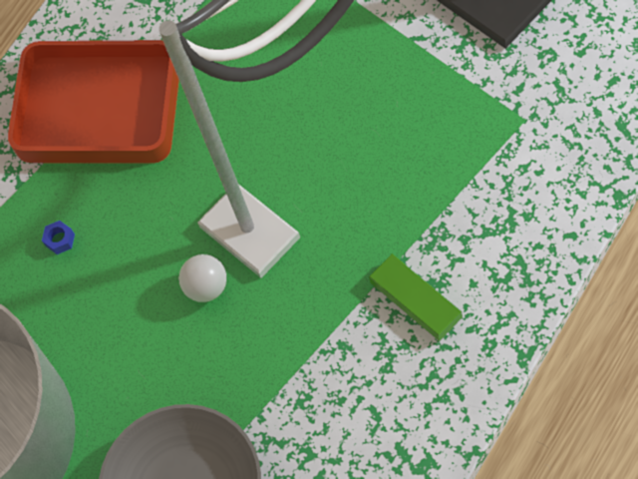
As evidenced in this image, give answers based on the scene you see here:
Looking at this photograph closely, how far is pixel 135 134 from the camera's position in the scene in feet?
5.042

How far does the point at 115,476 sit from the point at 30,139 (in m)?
0.361

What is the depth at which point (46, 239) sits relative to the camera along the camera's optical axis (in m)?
1.491

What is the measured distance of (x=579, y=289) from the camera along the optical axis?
1424 millimetres

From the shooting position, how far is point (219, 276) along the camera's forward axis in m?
1.432

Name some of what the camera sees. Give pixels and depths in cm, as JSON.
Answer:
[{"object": "tray", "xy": [94, 102], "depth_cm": 155.7}, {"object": "ball", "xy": [202, 277], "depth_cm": 142.5}]

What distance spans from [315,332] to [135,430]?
0.183 meters

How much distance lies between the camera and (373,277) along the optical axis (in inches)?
56.31

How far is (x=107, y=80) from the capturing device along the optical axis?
156.5cm

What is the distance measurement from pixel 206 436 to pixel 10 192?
0.325 metres

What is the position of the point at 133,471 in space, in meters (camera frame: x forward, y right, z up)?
(1.391, -0.162, -0.202)

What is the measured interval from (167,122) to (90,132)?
84 mm

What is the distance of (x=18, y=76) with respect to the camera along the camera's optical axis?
1.552m

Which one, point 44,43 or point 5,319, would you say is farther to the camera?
point 44,43

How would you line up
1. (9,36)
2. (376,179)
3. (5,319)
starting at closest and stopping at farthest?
1. (5,319)
2. (376,179)
3. (9,36)

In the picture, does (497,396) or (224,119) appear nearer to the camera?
(497,396)

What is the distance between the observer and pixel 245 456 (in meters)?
1.373

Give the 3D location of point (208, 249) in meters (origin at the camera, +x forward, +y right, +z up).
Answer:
(1.481, -0.102, -0.010)
